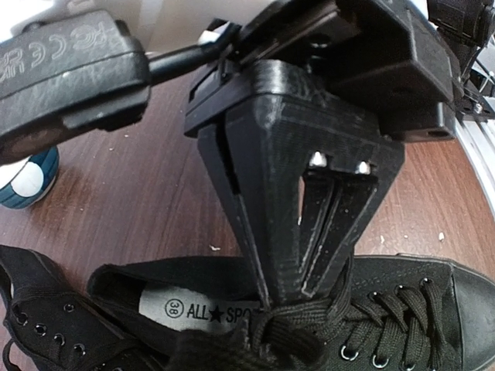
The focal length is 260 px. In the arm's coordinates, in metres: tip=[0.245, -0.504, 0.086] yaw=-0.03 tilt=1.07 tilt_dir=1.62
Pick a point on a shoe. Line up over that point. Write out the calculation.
Shoe: at (52, 322)
Spot straight below the gripper: (273, 339)
Gap right in the picture ≈ -0.139 m
Gap up in the picture ≈ -0.010 m, after correcting for the viewing angle (in raw pixels, the point is above the landing spot)
Picture right, in the arm's axes = (cos(yaw), sin(yaw)) = (cos(-0.03), sin(-0.03)) = (1.000, -0.030)
Picture up, in the arm's axes = (-sin(yaw), cos(yaw)) = (0.030, 1.000)
Move = gap right × picture right + gap up × picture up = -0.139 × (1.000, -0.030) + (-0.010) × (0.030, 1.000) = (-0.139, -0.006) m
New position = tip + move = (0.245, -0.504) + (-0.139, -0.006) = (0.106, -0.510) m
Distance to move = √((-0.139)² + (-0.006)²) = 0.139 m
Lined up already (within 0.02 m)? 0.139 ≥ 0.02, so no
